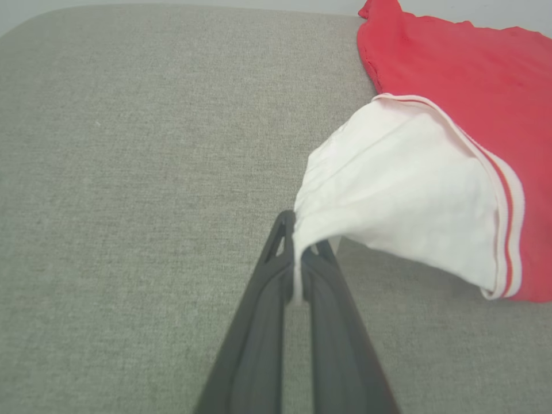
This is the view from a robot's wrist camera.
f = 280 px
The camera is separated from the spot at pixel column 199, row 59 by 27 cm.
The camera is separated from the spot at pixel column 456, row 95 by 23 cm.
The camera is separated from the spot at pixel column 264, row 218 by 18 cm.
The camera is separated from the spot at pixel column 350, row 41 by 30 cm.
